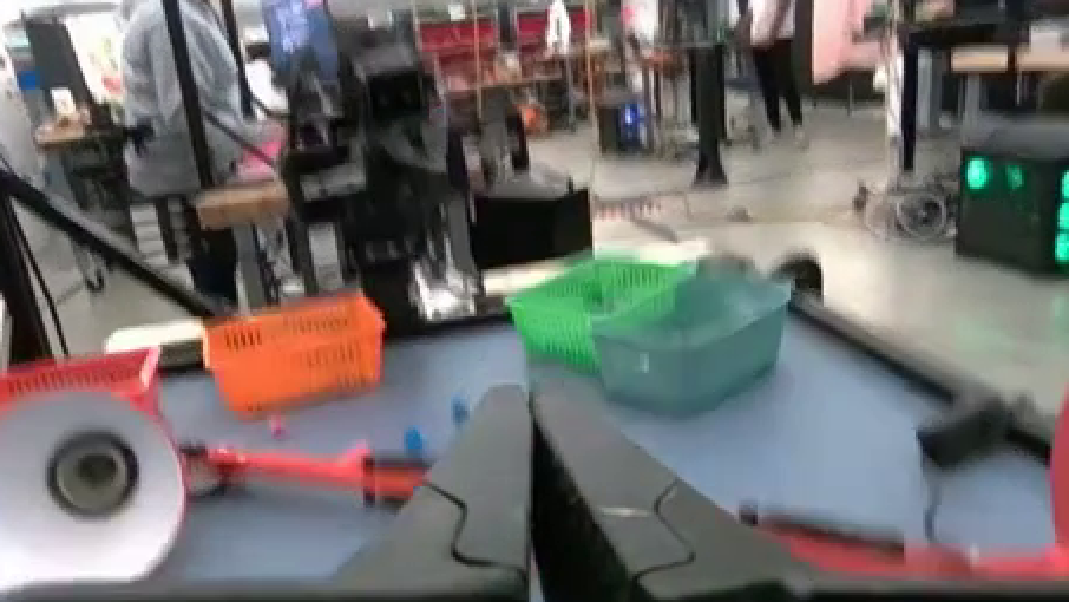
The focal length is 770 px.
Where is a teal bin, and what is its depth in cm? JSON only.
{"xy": [690, 350], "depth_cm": 52.5}
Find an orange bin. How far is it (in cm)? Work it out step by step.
Location: (296, 352)
Opposite edges: (214, 374), (381, 334)
Span in pixels = √((381 - 214)² + (374 - 334)²) = 172 px
Physical span ≈ 14.1 cm
Depth = focal length × physical span / span in pixels = 770 × 14.1 / 172 = 63.1 cm
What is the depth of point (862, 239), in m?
3.724
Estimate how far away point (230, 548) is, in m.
0.460
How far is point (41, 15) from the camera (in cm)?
457.7
